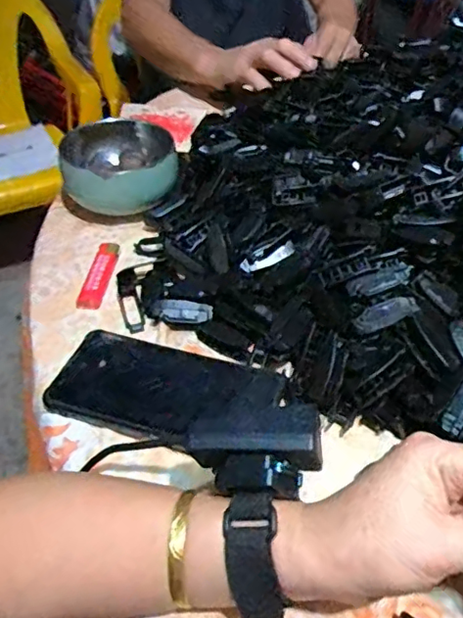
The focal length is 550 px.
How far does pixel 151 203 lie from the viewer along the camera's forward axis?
0.56 m

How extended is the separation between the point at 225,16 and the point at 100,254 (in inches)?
33.39

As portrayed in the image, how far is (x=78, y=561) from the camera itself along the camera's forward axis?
0.954 feet

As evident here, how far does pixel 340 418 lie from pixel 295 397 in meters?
0.04

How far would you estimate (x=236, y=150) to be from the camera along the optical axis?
0.56 m

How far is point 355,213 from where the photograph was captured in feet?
1.49

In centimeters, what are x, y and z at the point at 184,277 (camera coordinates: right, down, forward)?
(-4.2, -2.9, 48.9)

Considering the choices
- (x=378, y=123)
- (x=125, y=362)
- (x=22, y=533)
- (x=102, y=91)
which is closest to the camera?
(x=22, y=533)

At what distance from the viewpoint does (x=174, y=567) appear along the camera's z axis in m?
0.28

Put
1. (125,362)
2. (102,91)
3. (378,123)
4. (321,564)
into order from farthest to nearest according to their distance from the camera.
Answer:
(102,91), (378,123), (125,362), (321,564)

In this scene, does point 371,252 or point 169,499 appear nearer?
point 169,499

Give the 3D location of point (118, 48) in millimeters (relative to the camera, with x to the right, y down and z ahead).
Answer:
(-367, -849, 1720)

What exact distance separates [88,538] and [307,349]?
7.82 inches

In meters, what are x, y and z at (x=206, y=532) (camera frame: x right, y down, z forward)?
(-0.013, 0.112, 0.292)

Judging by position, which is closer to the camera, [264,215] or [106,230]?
[264,215]

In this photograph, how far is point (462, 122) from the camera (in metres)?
0.43

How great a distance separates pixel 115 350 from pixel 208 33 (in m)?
0.94

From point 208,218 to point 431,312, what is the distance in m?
0.22

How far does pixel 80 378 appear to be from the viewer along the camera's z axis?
41.6cm

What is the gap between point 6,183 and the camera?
142.0cm

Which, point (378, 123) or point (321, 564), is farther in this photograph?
point (378, 123)

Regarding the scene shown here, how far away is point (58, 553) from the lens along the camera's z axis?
0.962 ft

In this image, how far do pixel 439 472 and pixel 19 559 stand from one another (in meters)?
0.21
